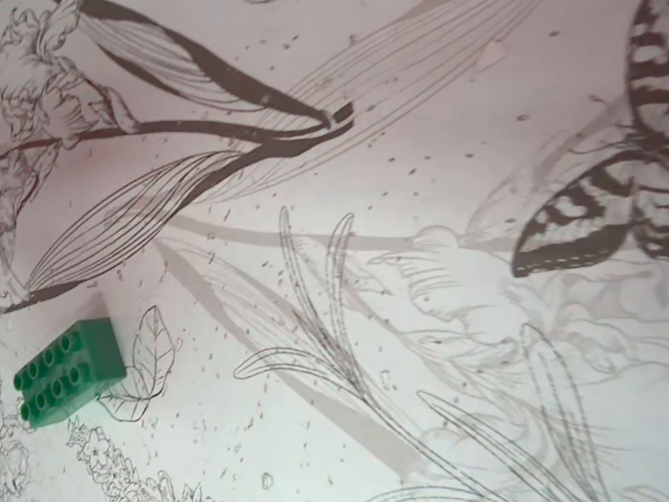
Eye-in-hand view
- Ranking the spot at pixel 601,343 and the spot at pixel 129,236 by distance from the camera, which comes out farther?
- Looks like the spot at pixel 129,236.
- the depth at the spot at pixel 481,166? Measure in centimetres.
- Estimated at 18.2 cm.
- How far into the scene is the spot at pixel 608,304, counting from the camera? Measure in centimetres.
- I'd say 16.5 cm.
- Could you estimate how far the spot at pixel 530,347 is from the camera? Measure in centimetres.
- The camera is 17.4 cm from the spot at pixel 530,347.
- The spot at pixel 560,294 — depth? Measure in centimetres.
- Approximately 17.0 cm.
